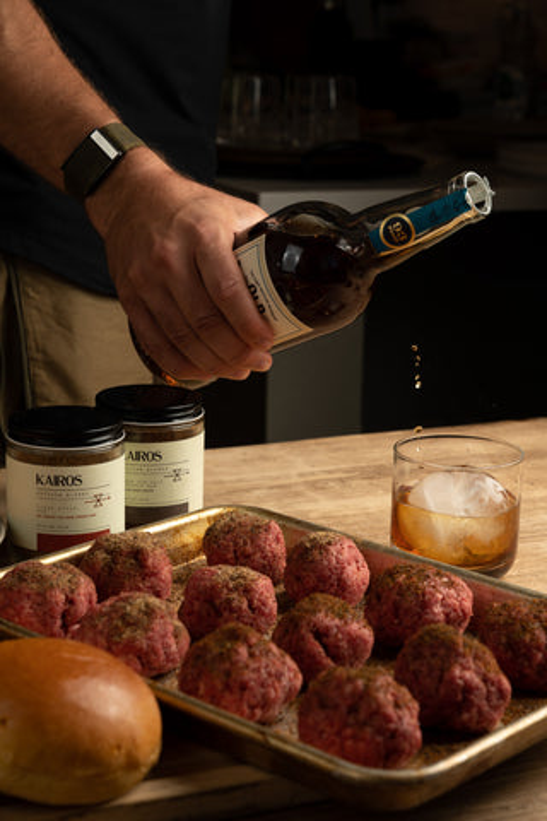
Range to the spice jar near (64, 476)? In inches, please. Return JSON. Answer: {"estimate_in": 44.1}
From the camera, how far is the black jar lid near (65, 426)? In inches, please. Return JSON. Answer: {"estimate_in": 44.5}
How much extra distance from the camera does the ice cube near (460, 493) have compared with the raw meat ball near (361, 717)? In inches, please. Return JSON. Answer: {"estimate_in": 10.2}
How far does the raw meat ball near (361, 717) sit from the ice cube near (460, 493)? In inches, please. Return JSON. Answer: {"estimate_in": 11.3}
